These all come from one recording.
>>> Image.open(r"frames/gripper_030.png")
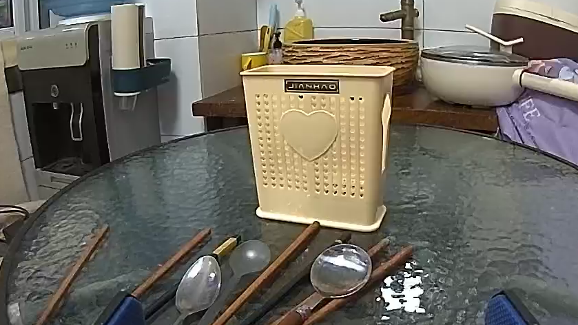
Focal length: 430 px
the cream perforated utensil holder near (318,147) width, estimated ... 13.6 centimeters
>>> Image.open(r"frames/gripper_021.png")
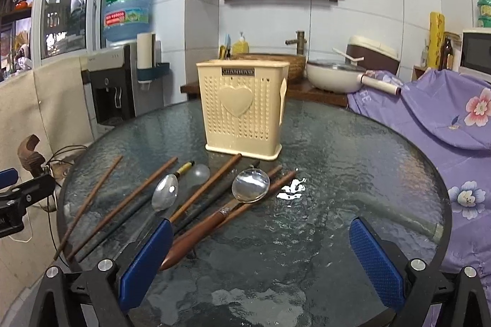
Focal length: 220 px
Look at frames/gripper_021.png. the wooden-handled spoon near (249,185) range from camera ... 26.3 centimeters
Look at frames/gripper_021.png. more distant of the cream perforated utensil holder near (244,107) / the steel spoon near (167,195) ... the cream perforated utensil holder
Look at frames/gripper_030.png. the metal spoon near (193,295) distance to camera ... 30.5 centimeters
